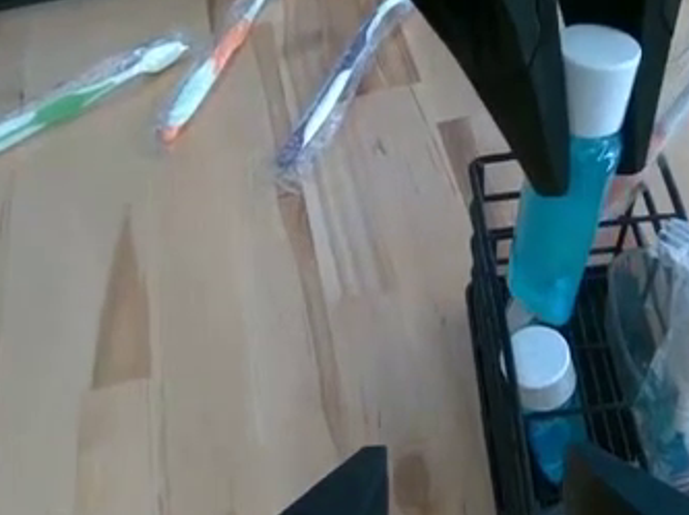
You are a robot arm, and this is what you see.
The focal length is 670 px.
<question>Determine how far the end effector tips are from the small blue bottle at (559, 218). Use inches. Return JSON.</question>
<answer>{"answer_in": 4.0}</answer>
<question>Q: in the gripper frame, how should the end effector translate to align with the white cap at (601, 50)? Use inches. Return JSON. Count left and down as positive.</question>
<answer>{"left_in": -1.3, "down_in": -2.7}</answer>
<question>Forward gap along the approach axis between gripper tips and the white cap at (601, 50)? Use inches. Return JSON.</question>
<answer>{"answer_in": 3.3}</answer>
